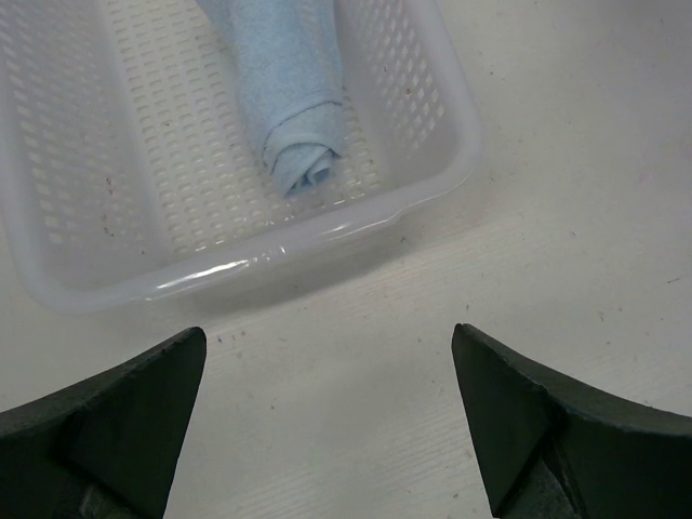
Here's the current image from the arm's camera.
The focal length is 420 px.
**Question:** How far forward along the approach axis does the light blue towel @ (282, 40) sit relative to the gripper's fingertips?
**Answer:** 7.6 inches.

**Question:** By how much should the gripper move forward to bring its tips level with the basket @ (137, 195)?
**Answer:** 7.2 inches.

**Question:** Estimate how far the light blue towel sits to the left or right of the gripper tips.
**Answer:** Left by 1.3 inches.

**Question:** Sideways move to line up with the basket, please.
**Answer:** Left by 6.3 inches.

